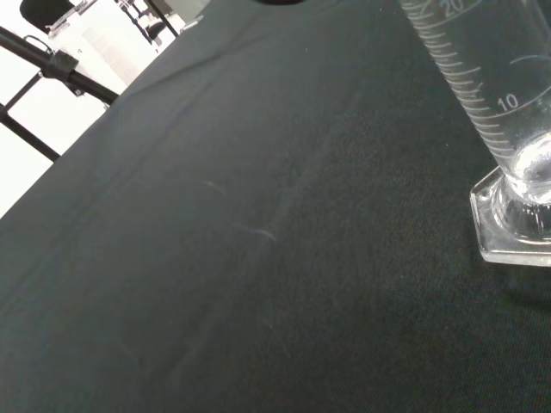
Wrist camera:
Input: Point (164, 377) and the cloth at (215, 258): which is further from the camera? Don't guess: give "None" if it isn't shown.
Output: The cloth at (215, 258)
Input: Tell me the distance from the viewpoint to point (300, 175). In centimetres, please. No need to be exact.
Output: 28 cm
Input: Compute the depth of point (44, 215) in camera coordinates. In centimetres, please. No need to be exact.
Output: 52 cm
